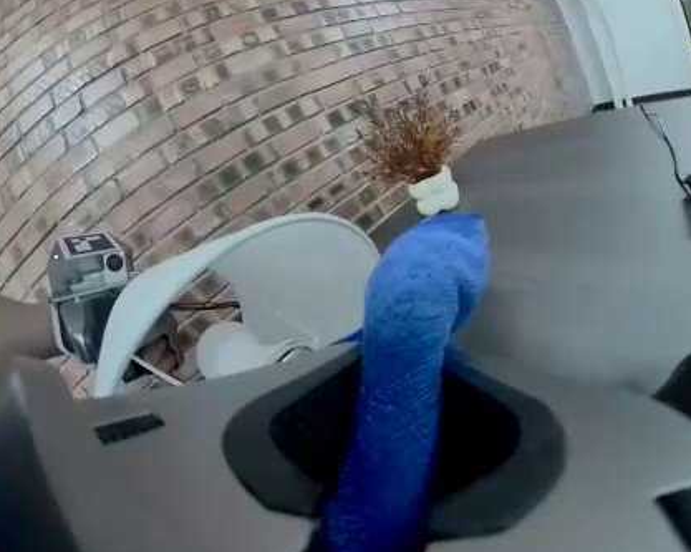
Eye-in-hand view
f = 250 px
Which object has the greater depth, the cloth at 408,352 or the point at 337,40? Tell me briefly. Looks like the point at 337,40.
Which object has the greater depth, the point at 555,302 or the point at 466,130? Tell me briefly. Looks like the point at 466,130.
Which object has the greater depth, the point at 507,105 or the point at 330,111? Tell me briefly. Looks like the point at 507,105.
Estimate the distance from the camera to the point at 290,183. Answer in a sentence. Its depth is about 624 millimeters.
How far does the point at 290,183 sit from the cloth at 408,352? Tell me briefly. approx 618 millimeters
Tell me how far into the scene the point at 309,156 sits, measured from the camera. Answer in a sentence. Its depth is about 624 millimeters.
